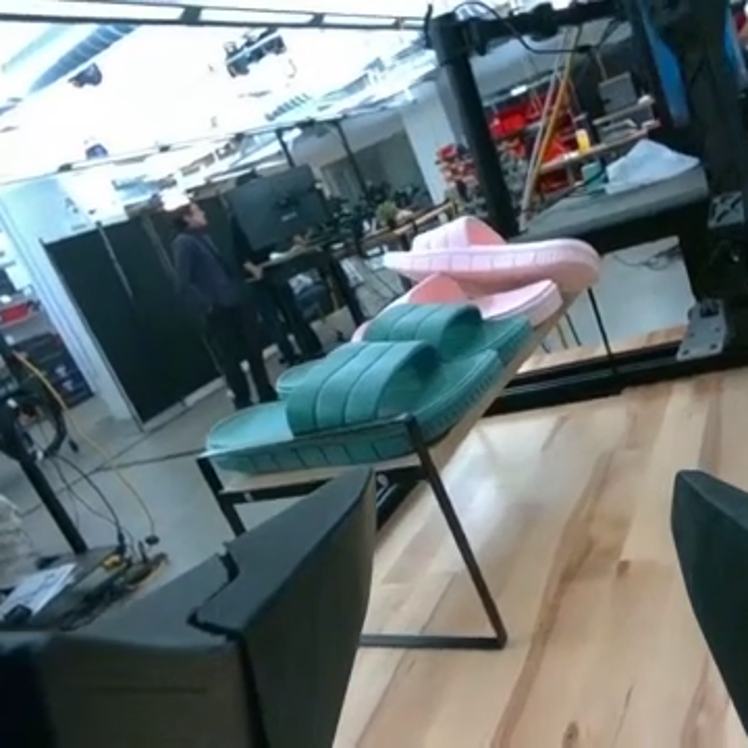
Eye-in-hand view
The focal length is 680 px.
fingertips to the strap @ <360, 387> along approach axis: 334 mm
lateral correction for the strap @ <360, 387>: Left
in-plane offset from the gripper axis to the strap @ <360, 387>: Left by 83 mm, down by 106 mm
